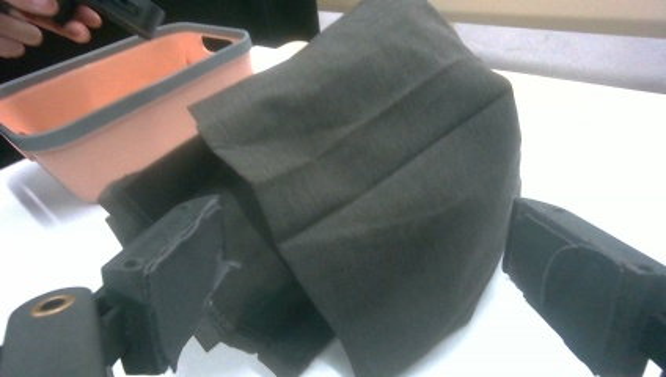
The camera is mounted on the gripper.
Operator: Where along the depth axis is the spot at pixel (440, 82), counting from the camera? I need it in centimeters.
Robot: About 18.5 centimeters.
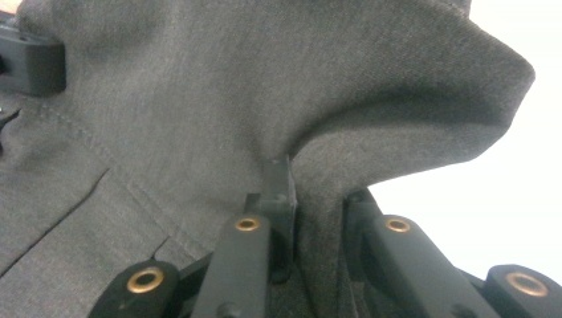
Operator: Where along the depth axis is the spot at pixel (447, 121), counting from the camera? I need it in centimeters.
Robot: About 8.5 centimeters.
